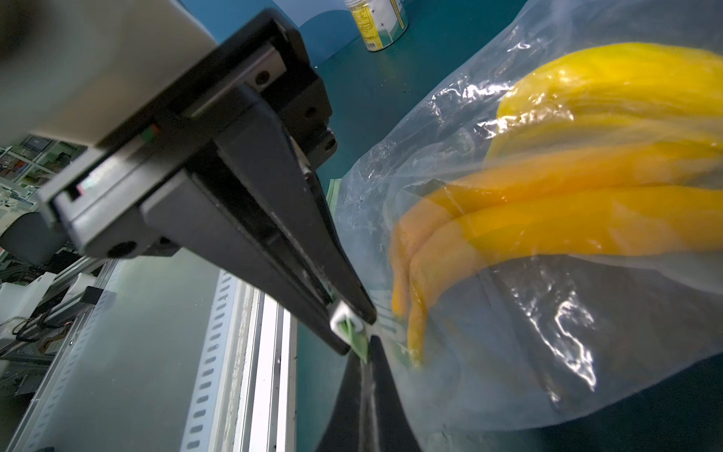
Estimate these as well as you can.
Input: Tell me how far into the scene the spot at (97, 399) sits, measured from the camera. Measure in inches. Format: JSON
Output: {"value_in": 13.8}
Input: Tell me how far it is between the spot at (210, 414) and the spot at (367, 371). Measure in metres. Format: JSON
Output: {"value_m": 0.263}
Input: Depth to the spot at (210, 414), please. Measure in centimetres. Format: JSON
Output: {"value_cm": 24.6}
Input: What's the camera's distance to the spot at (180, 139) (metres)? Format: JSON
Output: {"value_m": 0.073}
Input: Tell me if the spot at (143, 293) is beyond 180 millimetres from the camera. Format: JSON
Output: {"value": true}
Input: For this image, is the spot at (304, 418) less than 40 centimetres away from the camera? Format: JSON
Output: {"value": true}
